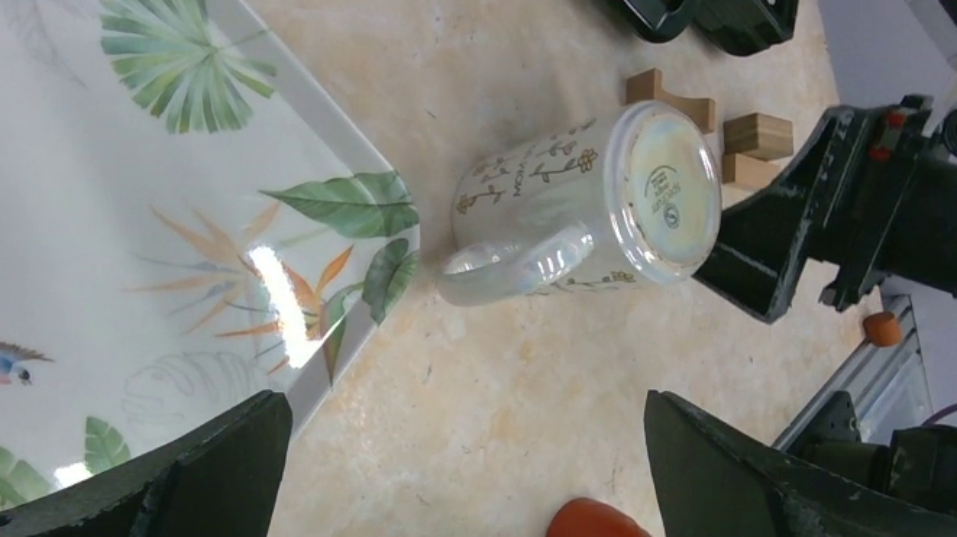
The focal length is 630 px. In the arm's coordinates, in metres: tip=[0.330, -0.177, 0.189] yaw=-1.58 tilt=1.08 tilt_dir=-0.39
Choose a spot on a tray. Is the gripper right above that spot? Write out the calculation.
Tray: pixel (128, 219)
Going straight down, the gripper lands at: (252, 396)
Gap right in the picture ≈ -0.057 m
Gap up in the picture ≈ 0.072 m
Picture right, in the arm's axes = (cos(yaw), sin(yaw)) = (cos(-1.58), sin(-1.58)) = (-0.009, -1.000)
Picture up, in the arm's axes = (-sin(yaw), cos(yaw)) = (1.000, -0.009)
Move = gap right · picture right + gap up · picture up = -0.057 · (-0.009, -1.000) + 0.072 · (1.000, -0.009) = (0.073, 0.056) m
Target = tip + move = (0.330, -0.177) + (0.073, 0.056) = (0.403, -0.121) m
Length of the move = √(0.073² + 0.056²) = 0.092 m
Lined up (within 0.02 m)? 0.092 ≥ 0.02, so no
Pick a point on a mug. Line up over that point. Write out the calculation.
Mug: pixel (584, 214)
Going straight down, the gripper lands at: (252, 396)
Gap right in the picture ≈ 0.111 m
Gap up in the picture ≈ 0.081 m
Picture right, in the arm's axes = (cos(yaw), sin(yaw)) = (cos(-1.58), sin(-1.58)) = (-0.009, -1.000)
Picture up, in the arm's axes = (-sin(yaw), cos(yaw)) = (1.000, -0.009)
Move = gap right · picture right + gap up · picture up = 0.111 · (-0.009, -1.000) + 0.081 · (1.000, -0.009) = (0.080, -0.112) m
Target = tip + move = (0.330, -0.177) + (0.080, -0.112) = (0.410, -0.289) m
Length of the move = √(0.080² + (-0.112)²) = 0.138 m
Lined up before moving (within 0.02 m)? 0.138 ≥ 0.02, so no
